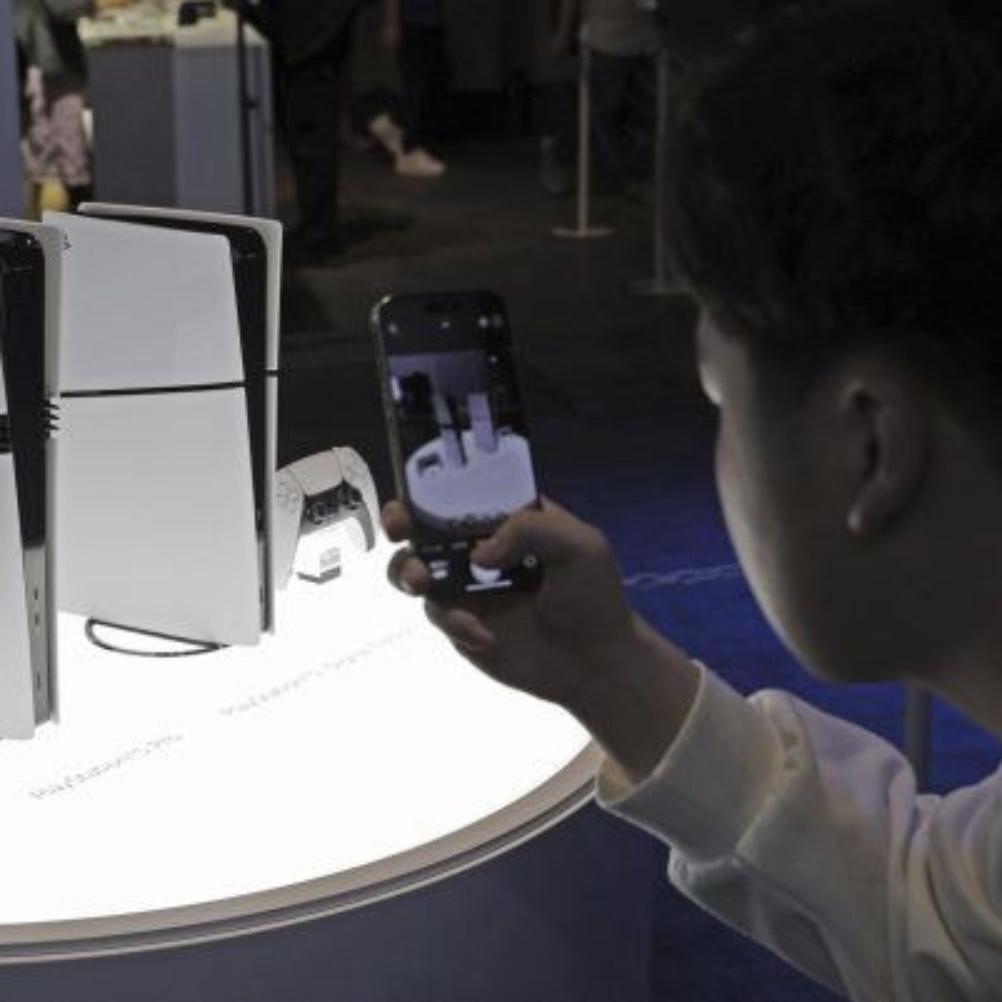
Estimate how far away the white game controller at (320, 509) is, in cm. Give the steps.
Opposite edges: (327, 449), (327, 581)
True size ≈ 15.9 cm
Size in pixels = 581 − 449 = 132 px
Focal length ≈ 2220 px
Depth = focal length × true size ÷ size in pixels = 2220 × 15.9 ÷ 132 = 267.4 cm
